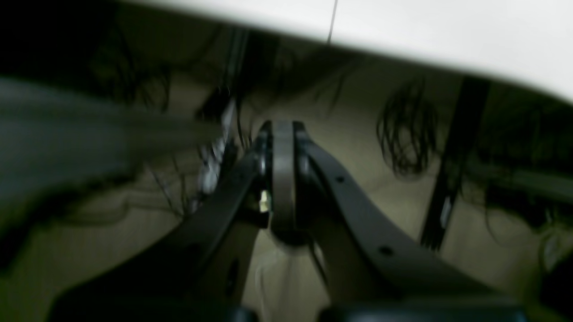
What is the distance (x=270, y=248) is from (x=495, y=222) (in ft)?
3.238

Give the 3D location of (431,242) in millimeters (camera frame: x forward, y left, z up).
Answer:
(1037, -613, -343)

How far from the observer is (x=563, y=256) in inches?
45.09

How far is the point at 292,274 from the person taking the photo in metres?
0.977

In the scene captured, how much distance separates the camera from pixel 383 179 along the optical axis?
0.962 meters

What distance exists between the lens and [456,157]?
0.984 metres

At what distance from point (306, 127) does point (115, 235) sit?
31.26 inches

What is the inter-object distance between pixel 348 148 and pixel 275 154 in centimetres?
86.2

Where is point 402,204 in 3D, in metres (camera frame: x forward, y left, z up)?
(0.990, -0.468, -0.175)

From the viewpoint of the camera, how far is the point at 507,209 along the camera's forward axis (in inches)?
39.95

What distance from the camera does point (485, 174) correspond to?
3.288ft

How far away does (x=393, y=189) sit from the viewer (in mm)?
974

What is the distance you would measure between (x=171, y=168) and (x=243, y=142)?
0.874ft

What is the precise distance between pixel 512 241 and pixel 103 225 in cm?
169.2

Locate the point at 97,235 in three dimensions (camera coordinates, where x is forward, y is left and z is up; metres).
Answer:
(0.871, 0.677, -0.264)

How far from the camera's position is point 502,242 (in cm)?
108.8

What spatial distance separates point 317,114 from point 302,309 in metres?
0.791

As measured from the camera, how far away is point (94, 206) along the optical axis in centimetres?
85.3
